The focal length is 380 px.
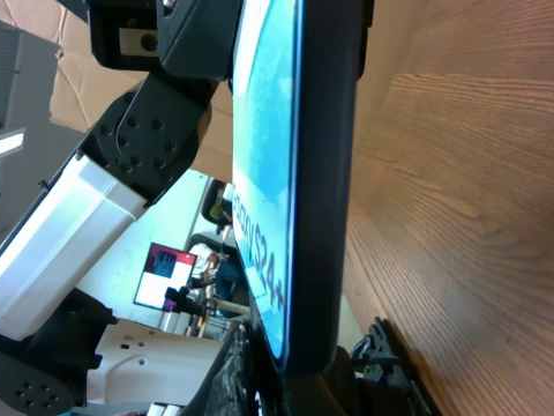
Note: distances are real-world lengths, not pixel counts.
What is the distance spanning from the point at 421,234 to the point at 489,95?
209 mm

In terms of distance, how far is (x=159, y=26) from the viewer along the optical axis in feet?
0.36

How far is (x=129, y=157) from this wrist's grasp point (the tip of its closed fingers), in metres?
0.17

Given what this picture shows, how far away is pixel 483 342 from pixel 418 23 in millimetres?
684

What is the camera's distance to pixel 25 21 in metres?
0.74

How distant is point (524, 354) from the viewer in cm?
34.1

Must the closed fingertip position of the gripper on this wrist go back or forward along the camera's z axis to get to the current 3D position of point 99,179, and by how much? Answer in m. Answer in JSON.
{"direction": "forward", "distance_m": 0.144}

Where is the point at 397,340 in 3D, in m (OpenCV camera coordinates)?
(0.167, 0.183, 0.519)

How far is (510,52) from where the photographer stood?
490mm

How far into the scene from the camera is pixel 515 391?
0.34 meters

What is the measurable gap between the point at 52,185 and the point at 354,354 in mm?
466

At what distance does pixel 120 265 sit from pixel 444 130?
356.9cm

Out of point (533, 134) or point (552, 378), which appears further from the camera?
point (533, 134)

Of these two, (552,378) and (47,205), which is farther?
(552,378)

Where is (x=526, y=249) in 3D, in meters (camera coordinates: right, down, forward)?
(0.250, 0.041, 0.374)

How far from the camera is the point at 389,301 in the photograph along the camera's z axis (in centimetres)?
57.2

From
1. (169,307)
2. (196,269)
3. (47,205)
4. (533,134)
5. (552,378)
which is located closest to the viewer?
(47,205)

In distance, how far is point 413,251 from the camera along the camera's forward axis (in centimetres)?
55.4

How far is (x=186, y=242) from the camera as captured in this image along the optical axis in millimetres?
3683

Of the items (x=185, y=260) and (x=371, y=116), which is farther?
(x=185, y=260)

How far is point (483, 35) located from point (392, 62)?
0.29 meters

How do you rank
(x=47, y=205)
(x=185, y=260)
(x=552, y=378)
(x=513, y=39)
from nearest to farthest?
(x=47, y=205) → (x=552, y=378) → (x=513, y=39) → (x=185, y=260)

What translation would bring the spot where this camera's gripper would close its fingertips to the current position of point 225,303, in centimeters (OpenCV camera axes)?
(-41.3, 73.3, 292.0)

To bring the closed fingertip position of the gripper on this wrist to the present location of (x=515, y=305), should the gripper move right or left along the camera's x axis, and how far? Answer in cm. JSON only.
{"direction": "right", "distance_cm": 23.4}

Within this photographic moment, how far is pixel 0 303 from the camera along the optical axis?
0.28 meters

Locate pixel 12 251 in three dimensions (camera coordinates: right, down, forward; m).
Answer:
(-0.193, 0.032, 0.270)

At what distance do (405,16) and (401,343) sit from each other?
68.2 cm
